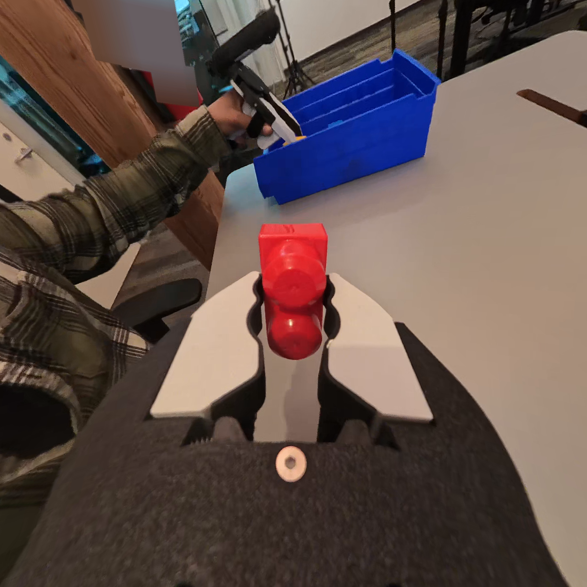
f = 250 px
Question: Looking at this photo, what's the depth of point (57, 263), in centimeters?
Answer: 37.7

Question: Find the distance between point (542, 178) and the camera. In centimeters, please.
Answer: 31.1

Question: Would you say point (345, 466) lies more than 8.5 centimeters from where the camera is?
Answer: No

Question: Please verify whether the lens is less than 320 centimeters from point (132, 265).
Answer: Yes

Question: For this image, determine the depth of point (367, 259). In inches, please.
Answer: 13.2

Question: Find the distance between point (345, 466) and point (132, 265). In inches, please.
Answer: 98.5

